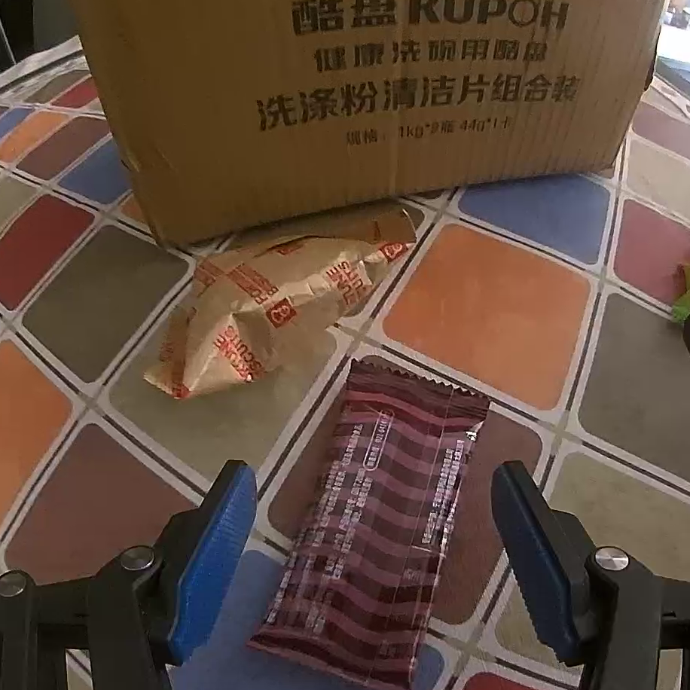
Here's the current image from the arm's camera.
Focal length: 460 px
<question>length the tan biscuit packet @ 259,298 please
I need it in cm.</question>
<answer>7.6cm</answer>
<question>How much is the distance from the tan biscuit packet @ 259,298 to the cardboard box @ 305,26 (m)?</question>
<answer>0.086m</answer>
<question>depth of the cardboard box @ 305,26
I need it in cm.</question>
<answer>11.6cm</answer>
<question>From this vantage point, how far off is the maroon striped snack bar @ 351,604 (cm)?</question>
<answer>10.7cm</answer>
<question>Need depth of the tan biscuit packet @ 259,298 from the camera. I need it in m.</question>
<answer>0.115m</answer>
